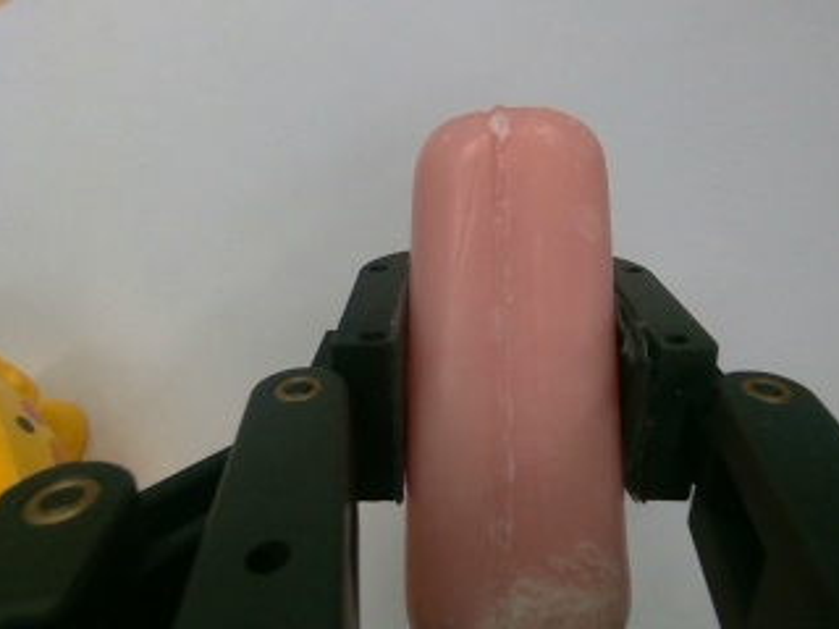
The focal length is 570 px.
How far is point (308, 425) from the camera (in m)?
0.068
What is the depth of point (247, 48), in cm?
26.8
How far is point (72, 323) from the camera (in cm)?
22.0
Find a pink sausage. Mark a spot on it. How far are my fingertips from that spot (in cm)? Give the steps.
Where the fingertips would meet: at (489, 290), depth ≈ 10.8 cm
Pink sausage: at (515, 533), depth ≈ 7.1 cm
Ahead = object depth − fingertip depth = 7.1 − 10.8 = -3.7 cm
Right of the fingertips ≈ 0.2 cm
Down from the fingertips ≈ 3.2 cm
Straight-line distance = √(ahead² + right² + down²) = √((-3.7)² + 0.2² + 3.2²) = 4.9 cm
